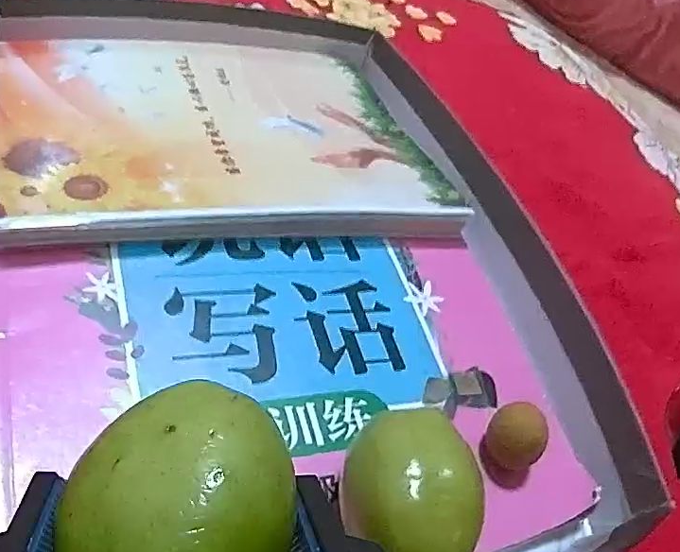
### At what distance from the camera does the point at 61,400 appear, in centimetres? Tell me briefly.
Measured from the camera, the point at 61,400 is 15.1 centimetres away.

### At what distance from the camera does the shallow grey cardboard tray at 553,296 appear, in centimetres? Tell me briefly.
Measured from the camera, the shallow grey cardboard tray at 553,296 is 24.2 centimetres away.

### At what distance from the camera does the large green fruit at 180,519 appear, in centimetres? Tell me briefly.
Measured from the camera, the large green fruit at 180,519 is 8.3 centimetres away.

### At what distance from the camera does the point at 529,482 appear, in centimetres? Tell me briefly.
Measured from the camera, the point at 529,482 is 19.9 centimetres away.

